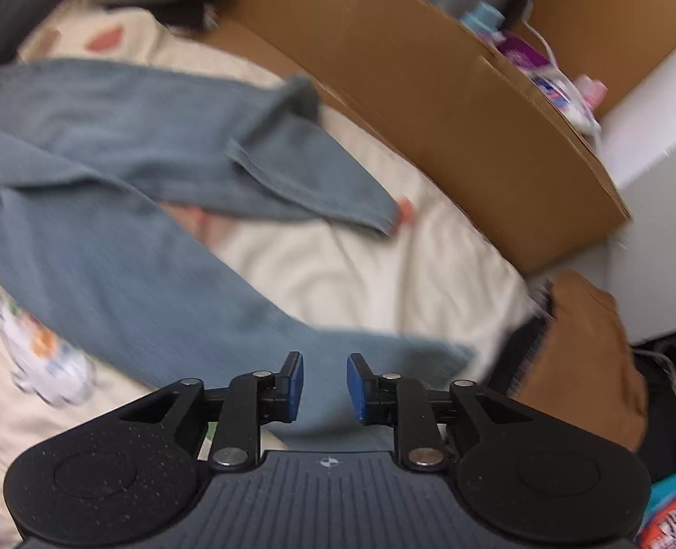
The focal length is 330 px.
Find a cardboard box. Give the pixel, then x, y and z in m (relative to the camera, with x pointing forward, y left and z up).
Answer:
(446,112), at (0.362, -0.135, 0.200)

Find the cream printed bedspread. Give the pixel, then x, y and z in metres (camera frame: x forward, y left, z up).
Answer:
[344,264], at (0.358, -0.006, 0.010)

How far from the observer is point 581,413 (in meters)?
0.241

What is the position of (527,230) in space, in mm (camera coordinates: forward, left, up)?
(369, -239, 56)

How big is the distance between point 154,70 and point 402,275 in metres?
0.473

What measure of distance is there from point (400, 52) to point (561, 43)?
353 mm

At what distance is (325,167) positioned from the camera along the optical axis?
1.231 ft

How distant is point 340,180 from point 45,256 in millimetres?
361

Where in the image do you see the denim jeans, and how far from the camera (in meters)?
(125, 264), 0.293 meters

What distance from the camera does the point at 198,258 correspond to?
31.5 centimetres

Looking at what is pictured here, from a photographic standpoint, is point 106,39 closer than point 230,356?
No

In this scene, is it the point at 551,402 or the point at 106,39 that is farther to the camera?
the point at 106,39

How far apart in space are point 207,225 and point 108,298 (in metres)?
0.132

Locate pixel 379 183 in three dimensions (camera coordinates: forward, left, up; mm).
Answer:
(387, -50, 109)

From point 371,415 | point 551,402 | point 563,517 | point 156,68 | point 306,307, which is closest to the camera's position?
point 563,517

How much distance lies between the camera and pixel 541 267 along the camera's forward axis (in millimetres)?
387

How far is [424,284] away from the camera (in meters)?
0.373

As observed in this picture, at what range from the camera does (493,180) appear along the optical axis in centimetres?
36.8

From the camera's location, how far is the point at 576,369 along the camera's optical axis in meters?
0.250

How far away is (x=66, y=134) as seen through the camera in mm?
310
